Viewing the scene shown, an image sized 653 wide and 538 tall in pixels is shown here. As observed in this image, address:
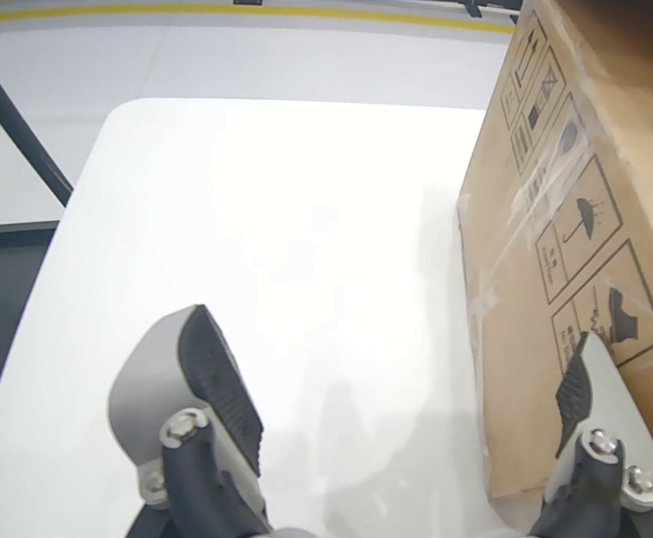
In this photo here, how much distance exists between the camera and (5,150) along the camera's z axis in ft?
4.584

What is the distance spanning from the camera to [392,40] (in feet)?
6.149

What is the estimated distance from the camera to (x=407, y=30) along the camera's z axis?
1.942m

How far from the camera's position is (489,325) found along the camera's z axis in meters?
0.204

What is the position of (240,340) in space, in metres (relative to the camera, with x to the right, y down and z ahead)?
(-0.055, 0.046, 0.248)

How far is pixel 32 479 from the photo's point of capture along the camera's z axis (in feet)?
0.668

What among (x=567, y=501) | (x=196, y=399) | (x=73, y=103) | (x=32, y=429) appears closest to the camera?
(x=567, y=501)

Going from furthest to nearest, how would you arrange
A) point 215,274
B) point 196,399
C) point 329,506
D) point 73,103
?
point 73,103 → point 215,274 → point 329,506 → point 196,399

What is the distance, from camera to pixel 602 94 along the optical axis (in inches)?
4.33

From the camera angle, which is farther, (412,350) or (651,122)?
(412,350)

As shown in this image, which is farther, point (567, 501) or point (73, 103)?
point (73, 103)

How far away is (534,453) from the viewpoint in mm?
128

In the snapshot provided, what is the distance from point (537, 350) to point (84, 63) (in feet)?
6.811

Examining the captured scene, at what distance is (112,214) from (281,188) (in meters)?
0.127

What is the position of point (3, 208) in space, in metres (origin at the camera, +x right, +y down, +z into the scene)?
(-0.943, -0.173, 1.244)

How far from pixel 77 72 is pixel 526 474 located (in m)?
2.055

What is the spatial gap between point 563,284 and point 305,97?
1615 millimetres

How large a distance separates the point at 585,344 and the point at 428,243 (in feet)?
0.672

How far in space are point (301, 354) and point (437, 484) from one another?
11.4cm

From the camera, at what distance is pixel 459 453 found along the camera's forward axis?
7.75 inches

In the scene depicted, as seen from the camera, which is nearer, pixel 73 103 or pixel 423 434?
pixel 423 434

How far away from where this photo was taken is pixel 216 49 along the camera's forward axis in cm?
178.7

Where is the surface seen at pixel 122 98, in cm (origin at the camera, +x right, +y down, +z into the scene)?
(-74.5, -62.2, 157.1)
